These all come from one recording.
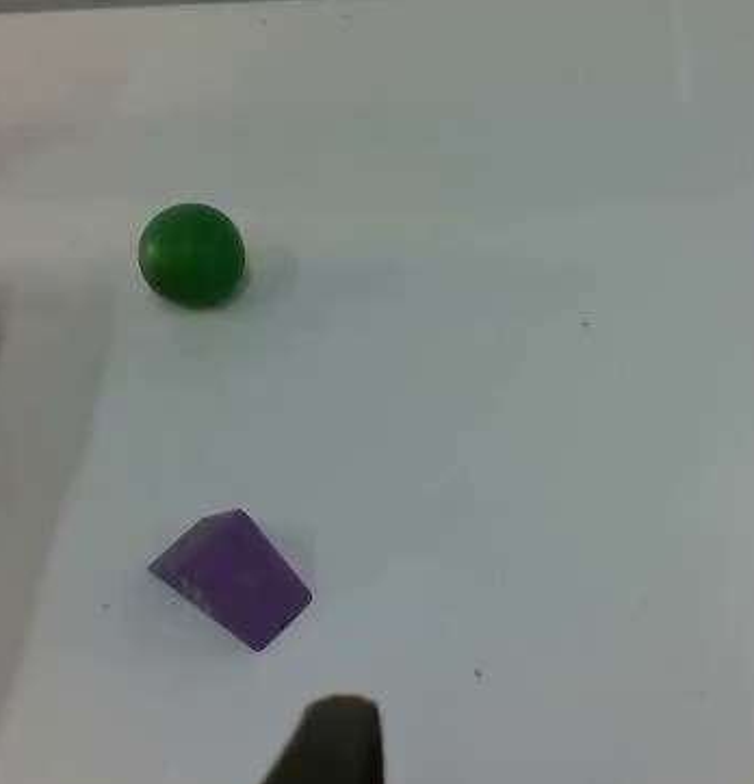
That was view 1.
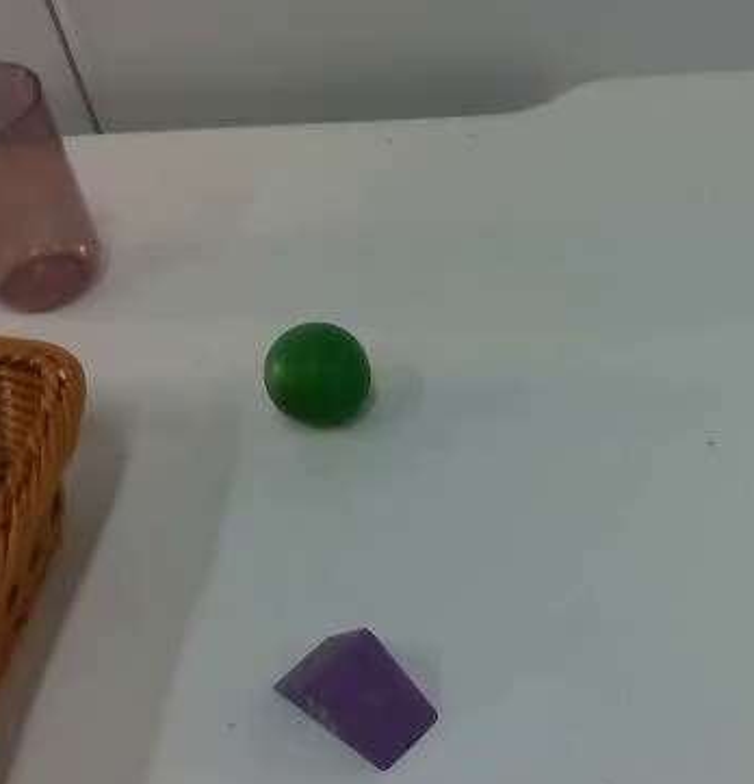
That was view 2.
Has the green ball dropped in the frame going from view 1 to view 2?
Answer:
yes
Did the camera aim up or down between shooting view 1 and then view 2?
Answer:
up
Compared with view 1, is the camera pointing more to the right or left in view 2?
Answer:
left
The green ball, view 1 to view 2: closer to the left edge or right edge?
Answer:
right edge
